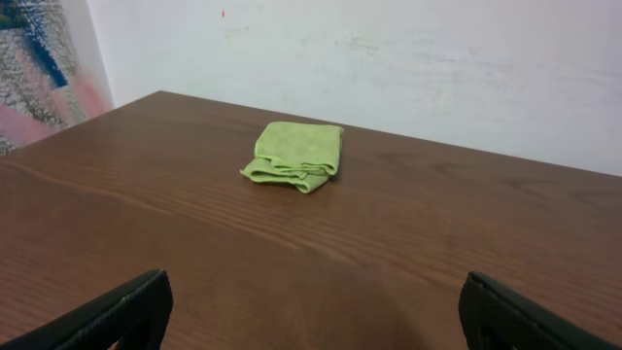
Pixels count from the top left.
Operator: What left-right shift would put the TCP in line with the green cloth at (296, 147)? Give it in meters.
Robot: That's 0.024m left.
Operator: Along the gripper's forward direction, how far do the fingertips have left to the green cloth? Give it in meters.
Robot: Approximately 0.351m.
